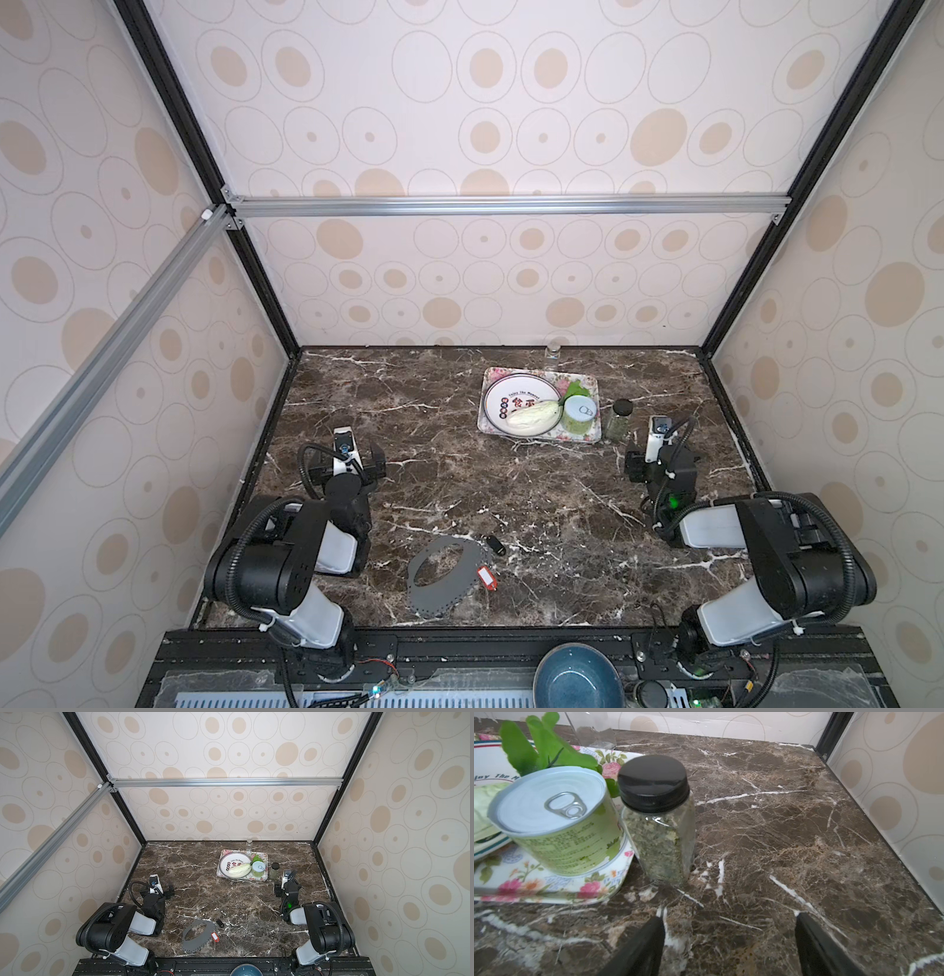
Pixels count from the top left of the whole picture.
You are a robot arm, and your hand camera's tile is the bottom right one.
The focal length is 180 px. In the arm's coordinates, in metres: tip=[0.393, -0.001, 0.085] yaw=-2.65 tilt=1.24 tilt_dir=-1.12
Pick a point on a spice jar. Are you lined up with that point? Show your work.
Spice jar: at (657, 818)
Where the gripper would land if it went straight down: (719, 956)
Offset right in the picture ≈ -0.048 m
Offset up in the picture ≈ 0.051 m
Picture right, in the arm's axes = (cos(yaw), sin(yaw)) = (cos(-2.65), sin(-2.65)) = (-0.882, -0.472)
Picture up, in the arm's axes = (-sin(yaw), cos(yaw)) = (0.472, -0.882)
Move = offset right * picture right + offset up * picture up = -0.048 * (-0.882, -0.472) + 0.051 * (0.472, -0.882) = (0.066, -0.022) m
Goal = tip + move = (0.393, -0.001) + (0.066, -0.022) = (0.459, -0.023) m
Length of the move = sqrt(0.066^2 + (-0.022)^2) = 0.070 m
Lined up (within 0.02 m)? 0.070 >= 0.02, so no
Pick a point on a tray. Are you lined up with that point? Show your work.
Tray: at (553, 885)
Where the gripper would land if it went straight down: (719, 956)
Offset right in the picture ≈ -0.150 m
Offset up in the picture ≈ 0.044 m
Picture right, in the arm's axes = (cos(yaw), sin(yaw)) = (cos(-2.65), sin(-2.65)) = (-0.882, -0.472)
Picture up, in the arm's axes = (-sin(yaw), cos(yaw)) = (0.472, -0.882)
Move = offset right * picture right + offset up * picture up = -0.150 * (-0.882, -0.472) + 0.044 * (0.472, -0.882) = (0.153, 0.032) m
Goal = tip + move = (0.393, -0.001) + (0.153, 0.032) = (0.546, 0.031) m
Length of the move = sqrt(0.153^2 + 0.032^2) = 0.156 m
Lined up (within 0.02 m)? 0.156 >= 0.02, so no
